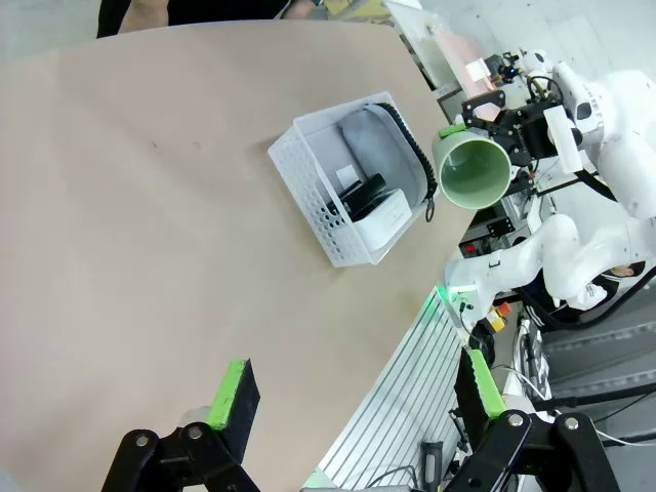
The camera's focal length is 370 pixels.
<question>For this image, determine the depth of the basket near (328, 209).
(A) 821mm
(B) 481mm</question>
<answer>(B)</answer>
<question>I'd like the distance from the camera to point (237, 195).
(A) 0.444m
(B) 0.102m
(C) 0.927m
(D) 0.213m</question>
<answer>(A)</answer>
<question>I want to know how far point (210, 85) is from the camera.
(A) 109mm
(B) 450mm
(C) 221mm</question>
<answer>(B)</answer>
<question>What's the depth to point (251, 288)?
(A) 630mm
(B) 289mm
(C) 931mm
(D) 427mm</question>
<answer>(D)</answer>
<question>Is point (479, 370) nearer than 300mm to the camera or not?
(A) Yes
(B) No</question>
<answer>(A)</answer>
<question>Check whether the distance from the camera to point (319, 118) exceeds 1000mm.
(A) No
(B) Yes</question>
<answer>(A)</answer>
